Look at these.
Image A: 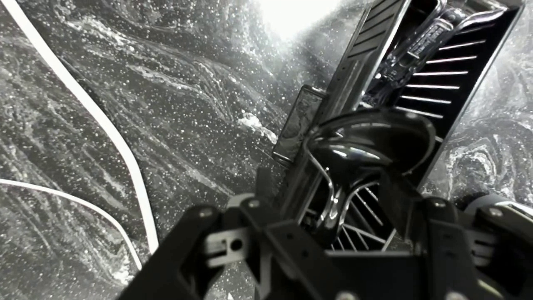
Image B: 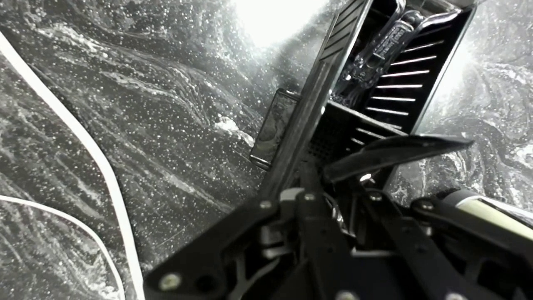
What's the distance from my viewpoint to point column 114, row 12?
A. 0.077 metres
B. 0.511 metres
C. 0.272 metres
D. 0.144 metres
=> C
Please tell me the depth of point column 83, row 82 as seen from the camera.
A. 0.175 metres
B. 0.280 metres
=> B
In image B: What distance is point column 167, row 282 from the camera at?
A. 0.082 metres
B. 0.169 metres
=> A
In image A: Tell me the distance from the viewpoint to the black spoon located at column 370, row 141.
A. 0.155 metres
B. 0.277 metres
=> A
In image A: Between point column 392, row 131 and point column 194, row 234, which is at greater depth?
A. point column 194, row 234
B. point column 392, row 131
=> B
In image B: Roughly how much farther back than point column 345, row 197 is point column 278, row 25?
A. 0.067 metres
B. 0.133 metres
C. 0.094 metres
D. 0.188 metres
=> B
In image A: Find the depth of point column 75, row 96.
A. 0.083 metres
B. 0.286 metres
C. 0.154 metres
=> B
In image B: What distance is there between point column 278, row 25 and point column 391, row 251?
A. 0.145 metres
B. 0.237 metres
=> B
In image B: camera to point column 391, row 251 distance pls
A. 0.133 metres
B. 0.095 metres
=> B
